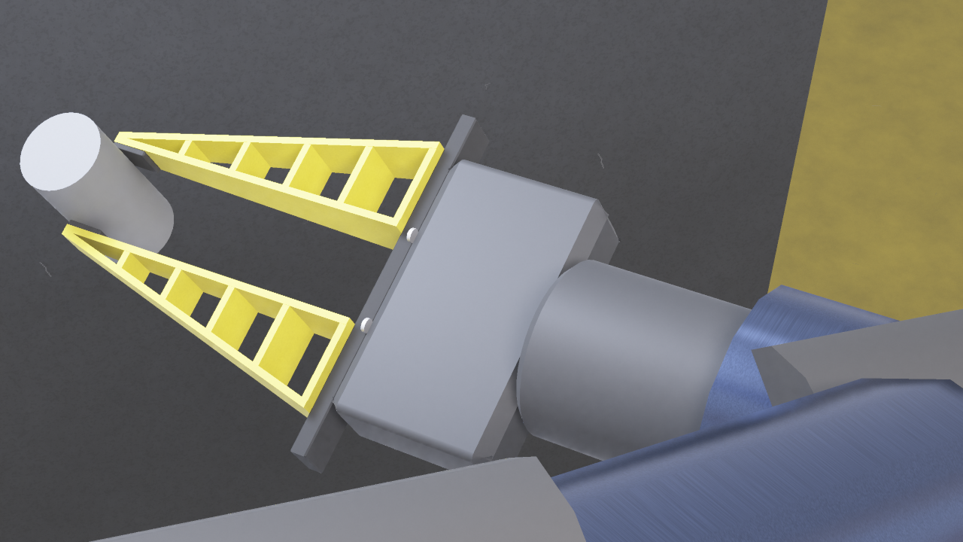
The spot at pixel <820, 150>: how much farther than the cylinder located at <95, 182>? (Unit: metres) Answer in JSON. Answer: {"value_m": 1.76}
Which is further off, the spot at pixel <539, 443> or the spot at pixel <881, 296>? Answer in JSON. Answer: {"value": "spot at pixel <881, 296>"}
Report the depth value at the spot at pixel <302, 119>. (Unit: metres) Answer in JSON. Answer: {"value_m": 1.09}
